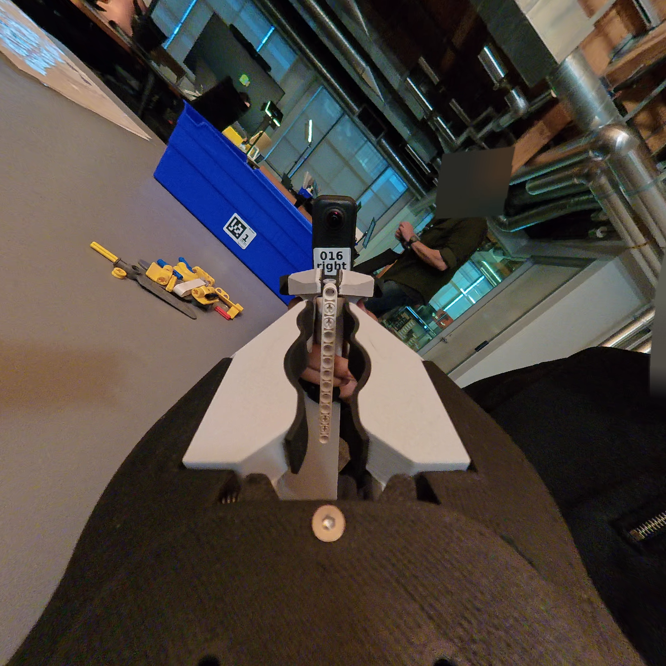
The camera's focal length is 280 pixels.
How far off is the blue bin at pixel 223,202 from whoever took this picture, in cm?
Estimated at 38.1 centimetres.

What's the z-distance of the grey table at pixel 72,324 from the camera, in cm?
It's 14.3 centimetres away.

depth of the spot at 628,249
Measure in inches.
Roughly 94.7 inches from the viewpoint.

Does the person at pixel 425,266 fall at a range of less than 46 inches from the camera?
no

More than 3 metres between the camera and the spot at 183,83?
yes

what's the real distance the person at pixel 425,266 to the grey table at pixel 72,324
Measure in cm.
It's about 181.2 centimetres.

